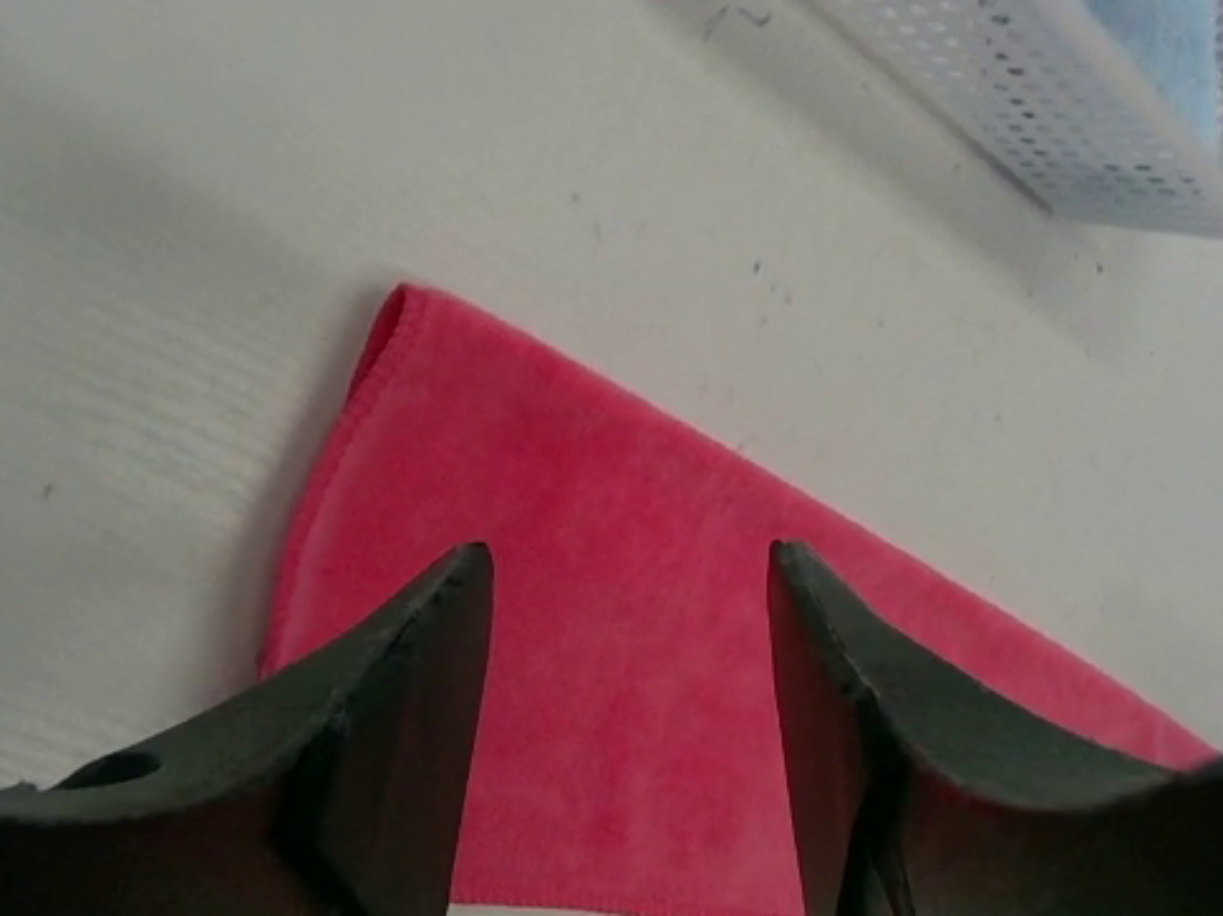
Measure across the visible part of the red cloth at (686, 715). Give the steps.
True size ≈ 14.8 cm
Edges: (577, 907), (811, 500)
Size in the image = √((811 - 577)² + (907 - 500)²) = 469 px
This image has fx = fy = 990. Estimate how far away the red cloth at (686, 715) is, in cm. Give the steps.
Depth = focal length · true size / size in the image = 990 · 14.8 / 469 = 31.2 cm
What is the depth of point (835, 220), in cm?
37.5
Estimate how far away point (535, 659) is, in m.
0.278
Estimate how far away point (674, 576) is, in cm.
31.0
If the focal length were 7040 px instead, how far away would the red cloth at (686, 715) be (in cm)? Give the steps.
Depth = focal length · true size / size in the image = 7040 · 14.8 / 469 = 222.2 cm
